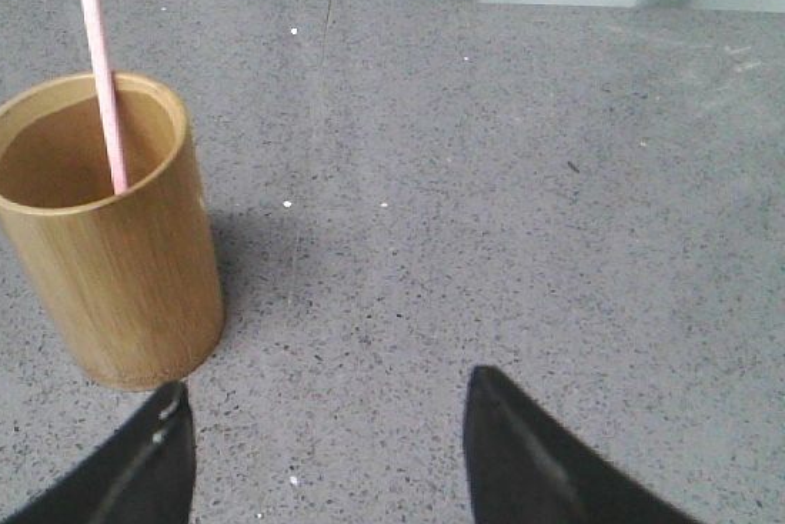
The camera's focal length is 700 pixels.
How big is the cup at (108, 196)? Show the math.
Physical size ≈ 14.6 cm
Opposite edges: (44, 81), (201, 362)
Size in pixels = √((201 − 44)² + (362 − 81)²) = 322 px
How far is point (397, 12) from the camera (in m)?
0.560
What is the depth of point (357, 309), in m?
0.370
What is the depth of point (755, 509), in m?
0.301
